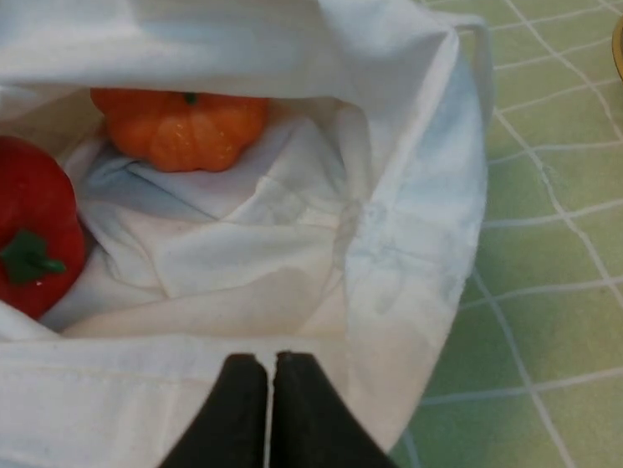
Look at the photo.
Q1. Work out how far the spot at pixel (468,151) is from the camera's viewpoint.
A1. That's 7.8 inches.

Q2. How far off is the spot at pixel (12,301) from whoever took this picture?
A2. Maybe 10.8 inches.

Q3. Can you see the red pepper?
A3. Yep.

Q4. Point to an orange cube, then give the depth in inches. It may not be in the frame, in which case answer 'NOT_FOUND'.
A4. NOT_FOUND

Q5. Give the pixel coordinates of an orange pumpkin. It may not be in the frame, in which case answer 'NOT_FOUND'.
A5. (180,130)

